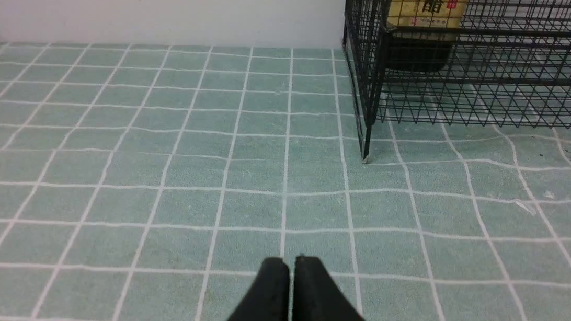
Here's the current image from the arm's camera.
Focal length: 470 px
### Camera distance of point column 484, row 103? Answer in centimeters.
48.2cm

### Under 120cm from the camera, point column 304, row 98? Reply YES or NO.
YES

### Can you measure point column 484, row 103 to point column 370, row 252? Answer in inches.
9.7in

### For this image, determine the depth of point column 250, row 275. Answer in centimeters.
30.1cm

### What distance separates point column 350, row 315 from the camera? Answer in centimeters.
8.6cm

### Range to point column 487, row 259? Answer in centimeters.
32.0cm

